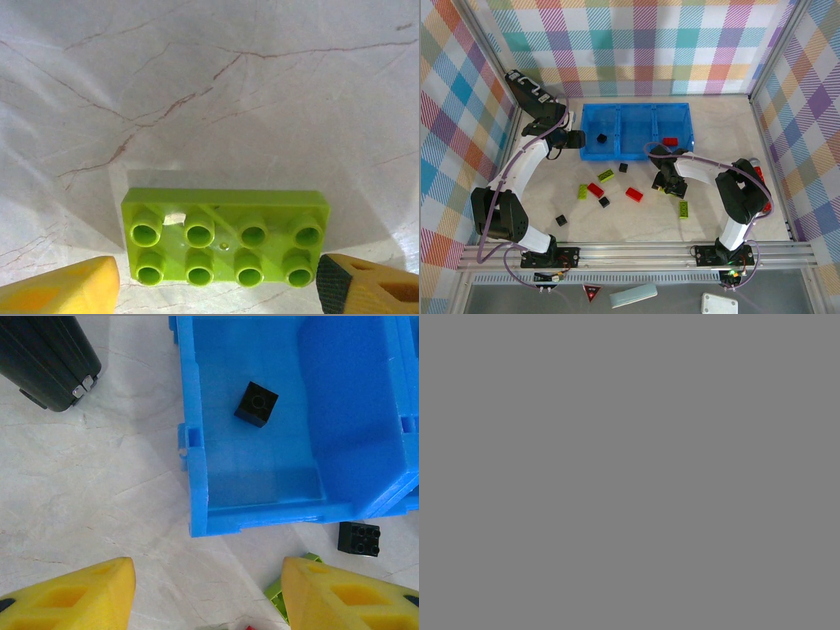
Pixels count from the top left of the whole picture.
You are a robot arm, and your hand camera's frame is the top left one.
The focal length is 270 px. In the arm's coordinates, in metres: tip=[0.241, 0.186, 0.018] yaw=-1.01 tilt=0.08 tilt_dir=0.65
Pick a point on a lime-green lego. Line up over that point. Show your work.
Lime-green lego: pixel (224, 236)
Going straight down, the gripper lands at: (218, 269)
Gap right in the image ≈ 0.003 m
Gap up in the image ≈ 0.014 m
Image right, in the arm's axes = (cos(yaw), sin(yaw)) = (cos(-1.01), sin(-1.01)) = (0.532, -0.847)
Image up, in the arm's axes = (-sin(yaw), cos(yaw)) = (0.847, 0.532)
Move = gap right × image right + gap up × image up = 0.003 × (0.532, -0.847) + 0.014 × (0.847, 0.532) = (0.013, 0.005) m
New position = tip + move = (0.241, 0.186) + (0.013, 0.005) = (0.254, 0.191) m
Length of the move = √(0.013² + 0.005²) = 0.014 m
Lined up to begin with (within 0.02 m)? 0.014 < 0.02, so yes
